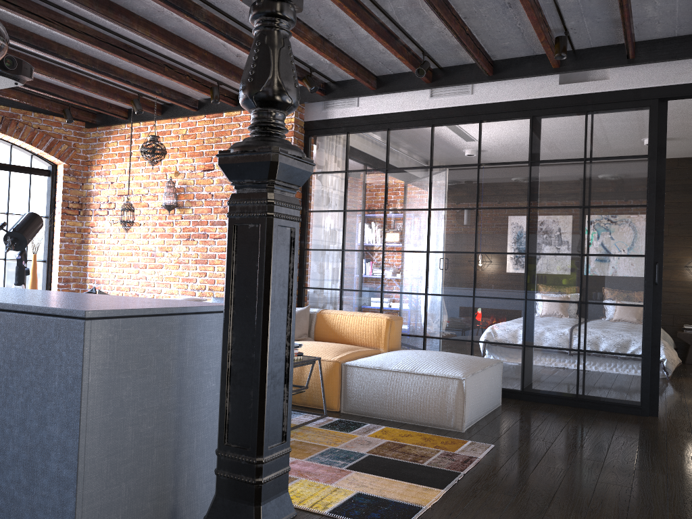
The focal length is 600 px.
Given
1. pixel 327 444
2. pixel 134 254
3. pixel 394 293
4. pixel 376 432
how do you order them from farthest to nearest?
pixel 134 254 > pixel 394 293 > pixel 376 432 > pixel 327 444

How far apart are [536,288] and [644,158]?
127 centimetres

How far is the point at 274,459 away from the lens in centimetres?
158

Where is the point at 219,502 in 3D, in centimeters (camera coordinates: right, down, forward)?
(-33, 63, 158)

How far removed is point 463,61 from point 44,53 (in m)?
3.34

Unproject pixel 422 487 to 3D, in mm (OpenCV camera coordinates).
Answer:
(343, 1011, 2703)

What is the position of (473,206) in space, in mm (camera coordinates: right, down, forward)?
(1086, -485, 5109)

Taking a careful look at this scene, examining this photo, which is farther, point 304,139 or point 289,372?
point 304,139

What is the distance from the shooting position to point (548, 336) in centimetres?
479

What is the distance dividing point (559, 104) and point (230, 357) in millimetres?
4068

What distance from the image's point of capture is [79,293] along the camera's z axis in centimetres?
228

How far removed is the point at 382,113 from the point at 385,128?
145 mm

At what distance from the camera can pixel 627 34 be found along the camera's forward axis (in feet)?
12.9

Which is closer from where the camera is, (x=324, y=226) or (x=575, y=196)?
(x=575, y=196)

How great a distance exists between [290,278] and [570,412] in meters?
3.53

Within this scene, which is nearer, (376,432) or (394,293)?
(376,432)

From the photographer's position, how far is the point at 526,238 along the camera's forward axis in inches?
193

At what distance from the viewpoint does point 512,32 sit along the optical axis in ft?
14.0

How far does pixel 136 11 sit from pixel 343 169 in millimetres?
2270

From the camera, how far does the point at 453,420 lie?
148 inches

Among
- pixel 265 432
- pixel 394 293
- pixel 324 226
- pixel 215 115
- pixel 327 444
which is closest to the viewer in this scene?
pixel 265 432

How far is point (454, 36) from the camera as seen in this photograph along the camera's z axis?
4073mm

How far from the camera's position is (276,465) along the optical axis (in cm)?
159
